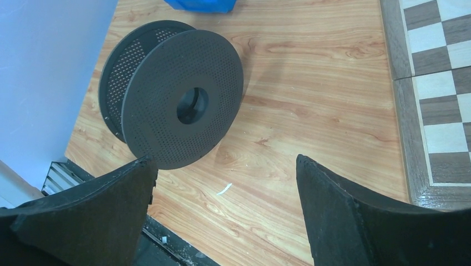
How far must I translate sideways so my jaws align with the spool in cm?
Left by 6.5 cm.
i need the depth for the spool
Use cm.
30.6 cm.
